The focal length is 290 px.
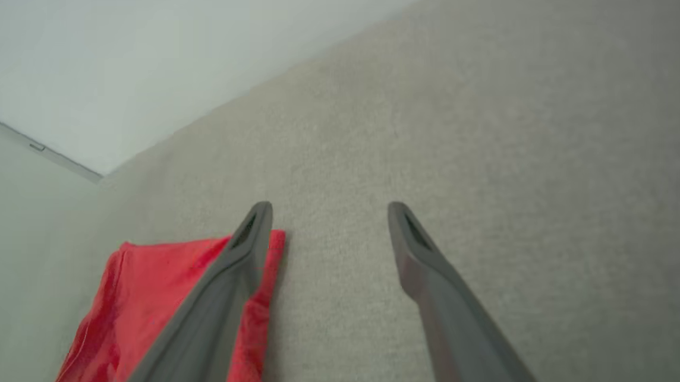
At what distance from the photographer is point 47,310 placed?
398 mm

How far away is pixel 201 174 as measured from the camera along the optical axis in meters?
0.371

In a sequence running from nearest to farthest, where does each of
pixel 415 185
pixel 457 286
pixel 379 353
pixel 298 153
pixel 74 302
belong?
1. pixel 457 286
2. pixel 379 353
3. pixel 415 185
4. pixel 298 153
5. pixel 74 302

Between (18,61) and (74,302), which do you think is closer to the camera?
(74,302)

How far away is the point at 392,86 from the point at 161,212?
1.072 feet

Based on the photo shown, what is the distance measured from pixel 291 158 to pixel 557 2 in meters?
0.278

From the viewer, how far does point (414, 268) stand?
8.2cm

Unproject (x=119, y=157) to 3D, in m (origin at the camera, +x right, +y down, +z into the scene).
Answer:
(-0.722, -0.112, 0.899)

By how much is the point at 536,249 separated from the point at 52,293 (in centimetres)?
63.0

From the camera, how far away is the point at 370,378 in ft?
0.575

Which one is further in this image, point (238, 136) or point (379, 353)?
point (238, 136)

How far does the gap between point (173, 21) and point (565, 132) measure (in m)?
0.682

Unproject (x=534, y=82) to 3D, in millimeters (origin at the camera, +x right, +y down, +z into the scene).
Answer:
(144, -80, 219)

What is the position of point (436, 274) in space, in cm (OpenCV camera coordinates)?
(2.5, 2.2, 7.6)

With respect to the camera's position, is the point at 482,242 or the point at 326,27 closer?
the point at 482,242

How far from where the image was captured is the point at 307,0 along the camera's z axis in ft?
1.777

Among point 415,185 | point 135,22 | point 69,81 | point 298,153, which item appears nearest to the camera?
point 415,185

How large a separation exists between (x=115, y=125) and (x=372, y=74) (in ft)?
2.728

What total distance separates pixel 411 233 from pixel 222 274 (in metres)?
0.056

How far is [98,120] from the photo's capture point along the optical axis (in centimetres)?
77.0

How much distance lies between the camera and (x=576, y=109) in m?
0.195

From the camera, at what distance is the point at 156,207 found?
38.6cm

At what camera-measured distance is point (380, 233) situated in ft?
0.691
